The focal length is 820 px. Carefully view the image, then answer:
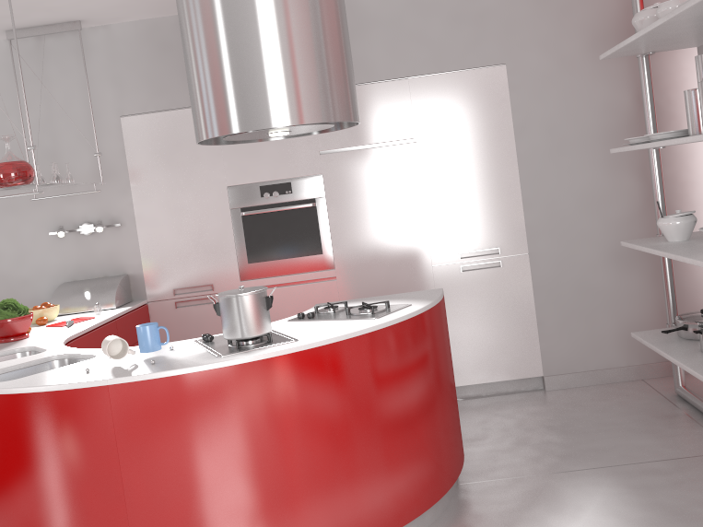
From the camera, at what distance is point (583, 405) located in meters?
4.68

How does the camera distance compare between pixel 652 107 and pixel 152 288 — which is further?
pixel 152 288

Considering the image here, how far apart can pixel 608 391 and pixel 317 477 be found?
2.58 meters

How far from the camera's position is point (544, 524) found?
3.23 m

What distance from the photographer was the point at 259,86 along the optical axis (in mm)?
2869

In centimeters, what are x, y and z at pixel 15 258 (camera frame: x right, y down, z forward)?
(-212, -3, 518)

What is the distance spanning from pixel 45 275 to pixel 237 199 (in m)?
1.31

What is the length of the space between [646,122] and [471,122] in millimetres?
1028

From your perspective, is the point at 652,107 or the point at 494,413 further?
the point at 494,413

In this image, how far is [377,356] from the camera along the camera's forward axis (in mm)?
3092

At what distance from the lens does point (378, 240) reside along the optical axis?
5.06 meters

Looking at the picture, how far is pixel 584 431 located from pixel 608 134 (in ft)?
5.99

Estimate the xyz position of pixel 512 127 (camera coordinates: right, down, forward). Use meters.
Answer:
(0.99, -0.83, 4.96)

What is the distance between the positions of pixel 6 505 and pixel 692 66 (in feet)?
14.2

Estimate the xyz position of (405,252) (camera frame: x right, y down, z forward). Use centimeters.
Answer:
(34, -7, 506)

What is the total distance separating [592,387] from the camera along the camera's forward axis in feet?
16.5

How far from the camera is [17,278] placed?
5.19m

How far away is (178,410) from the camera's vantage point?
2765 mm

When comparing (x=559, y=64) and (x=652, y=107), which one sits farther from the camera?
(x=559, y=64)

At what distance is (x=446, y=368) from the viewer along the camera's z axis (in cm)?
358

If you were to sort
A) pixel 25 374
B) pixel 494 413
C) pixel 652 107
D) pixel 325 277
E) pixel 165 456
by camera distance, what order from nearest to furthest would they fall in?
pixel 165 456
pixel 25 374
pixel 652 107
pixel 494 413
pixel 325 277

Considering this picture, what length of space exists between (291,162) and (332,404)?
239 cm

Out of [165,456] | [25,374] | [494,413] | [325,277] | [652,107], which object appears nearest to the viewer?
[165,456]
